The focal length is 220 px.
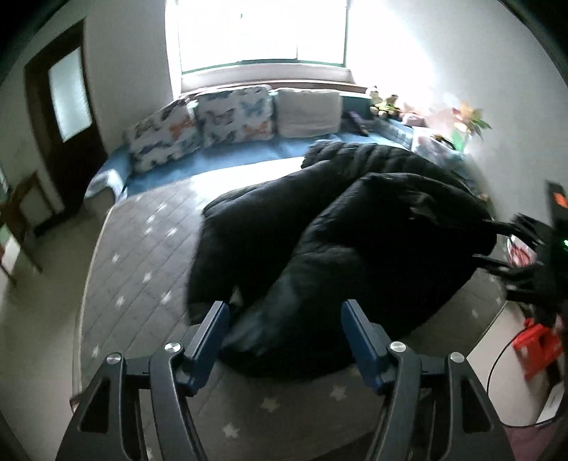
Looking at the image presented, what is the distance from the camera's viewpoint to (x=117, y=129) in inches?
56.70

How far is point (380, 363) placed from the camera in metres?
0.071

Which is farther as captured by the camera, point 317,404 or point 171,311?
point 171,311

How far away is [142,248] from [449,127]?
277.0cm

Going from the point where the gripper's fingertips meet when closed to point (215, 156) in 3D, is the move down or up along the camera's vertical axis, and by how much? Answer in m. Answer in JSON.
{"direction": "up", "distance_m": 0.722}

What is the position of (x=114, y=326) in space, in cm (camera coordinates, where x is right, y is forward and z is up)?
(-33.2, 30.6, -16.1)

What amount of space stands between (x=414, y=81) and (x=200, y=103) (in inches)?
95.37

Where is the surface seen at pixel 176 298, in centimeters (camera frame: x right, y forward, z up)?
(-19.9, 35.8, -10.1)

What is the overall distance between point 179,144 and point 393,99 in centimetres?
260.9

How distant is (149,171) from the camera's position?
145.2cm

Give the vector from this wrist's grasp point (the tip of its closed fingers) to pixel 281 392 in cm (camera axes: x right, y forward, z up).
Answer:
(-0.4, 12.8, -17.7)

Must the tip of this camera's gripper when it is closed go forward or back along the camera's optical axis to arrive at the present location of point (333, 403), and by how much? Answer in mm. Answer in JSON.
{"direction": "forward", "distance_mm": 112}

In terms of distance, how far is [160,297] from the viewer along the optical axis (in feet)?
1.174

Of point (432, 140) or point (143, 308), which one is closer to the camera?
point (143, 308)

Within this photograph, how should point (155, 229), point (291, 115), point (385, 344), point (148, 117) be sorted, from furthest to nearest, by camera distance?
point (291, 115)
point (148, 117)
point (155, 229)
point (385, 344)

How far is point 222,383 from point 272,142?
1.892 metres

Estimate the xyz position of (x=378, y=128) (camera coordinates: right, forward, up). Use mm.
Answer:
(1244, 2413, 1523)

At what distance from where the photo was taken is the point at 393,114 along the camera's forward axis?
7.163 feet

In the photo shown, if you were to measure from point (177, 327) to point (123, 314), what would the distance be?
134 millimetres

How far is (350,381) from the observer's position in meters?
0.263

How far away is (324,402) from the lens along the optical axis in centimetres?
24.5

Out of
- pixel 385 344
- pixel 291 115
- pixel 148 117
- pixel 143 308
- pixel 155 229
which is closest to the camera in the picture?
pixel 385 344

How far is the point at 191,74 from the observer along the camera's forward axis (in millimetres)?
1825

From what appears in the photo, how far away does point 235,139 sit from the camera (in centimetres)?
181.3

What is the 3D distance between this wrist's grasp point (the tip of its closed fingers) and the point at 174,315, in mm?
296

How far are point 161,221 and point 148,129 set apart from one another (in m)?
1.459

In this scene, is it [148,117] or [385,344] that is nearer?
[385,344]
